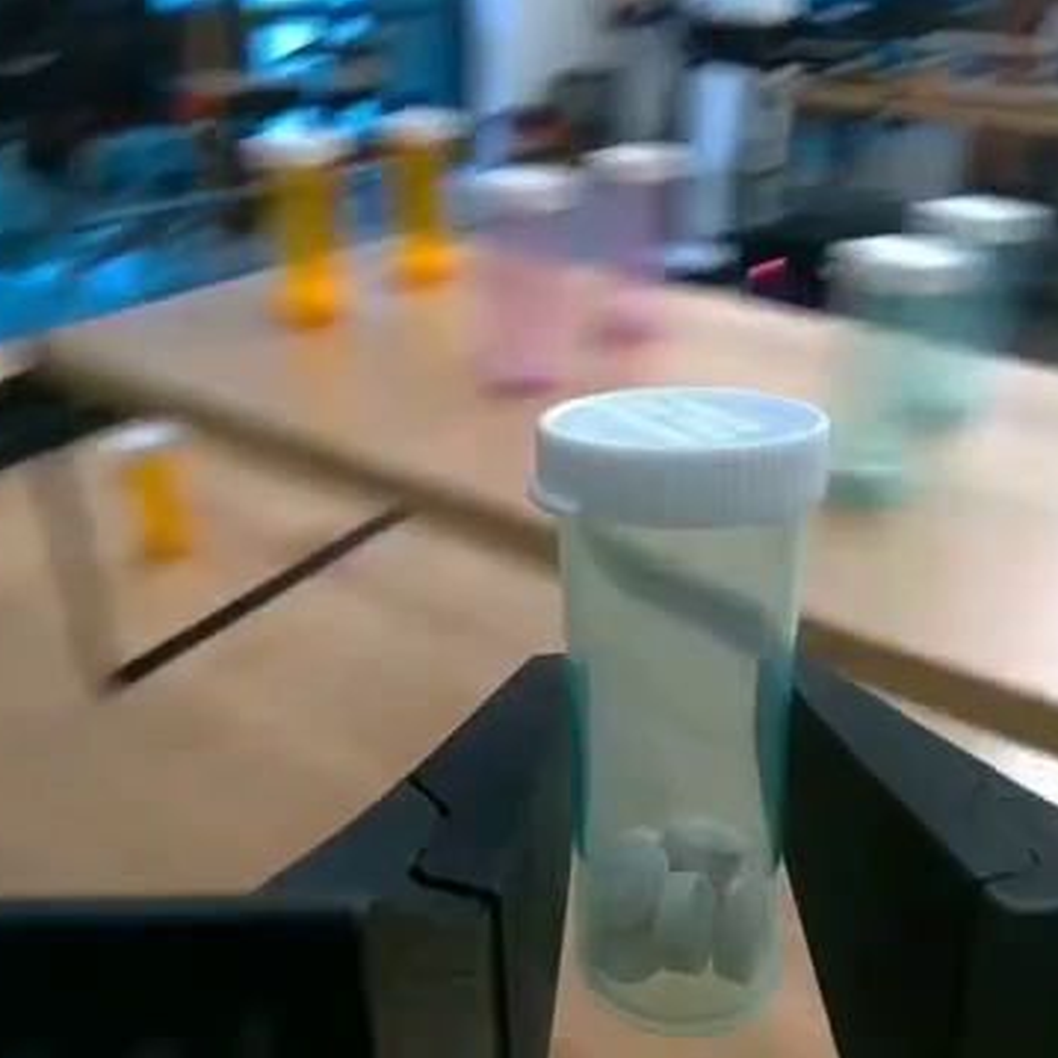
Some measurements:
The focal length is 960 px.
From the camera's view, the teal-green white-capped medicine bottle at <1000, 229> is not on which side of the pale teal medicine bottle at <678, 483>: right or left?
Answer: Left.
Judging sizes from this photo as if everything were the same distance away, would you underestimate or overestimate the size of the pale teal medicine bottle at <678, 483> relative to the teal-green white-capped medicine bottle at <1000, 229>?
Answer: Overestimate.
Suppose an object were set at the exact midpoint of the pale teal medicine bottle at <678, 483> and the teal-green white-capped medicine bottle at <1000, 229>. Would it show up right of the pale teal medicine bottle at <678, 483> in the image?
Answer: Yes.
